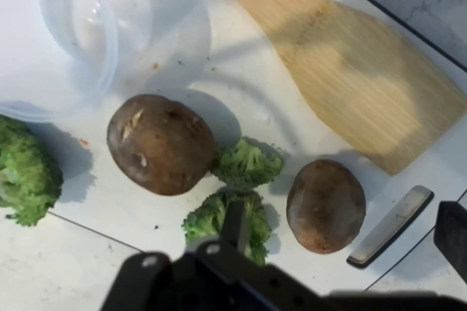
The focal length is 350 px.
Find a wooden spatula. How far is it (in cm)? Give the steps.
Position in the image: (361, 82)
Edge pixels: (307, 103), (383, 22)
Apparent span = sqrt((383 - 307)^2 + (103 - 22)^2) = 111 px
Real span ≈ 5.6 cm
Depth = focal length * real span / apparent span = 350 * 5.6 / 111 = 17.7 cm
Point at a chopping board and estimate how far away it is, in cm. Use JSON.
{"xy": [458, 149], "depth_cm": 21.9}
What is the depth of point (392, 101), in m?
0.195
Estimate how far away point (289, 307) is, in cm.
8.3
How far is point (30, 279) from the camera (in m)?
0.272
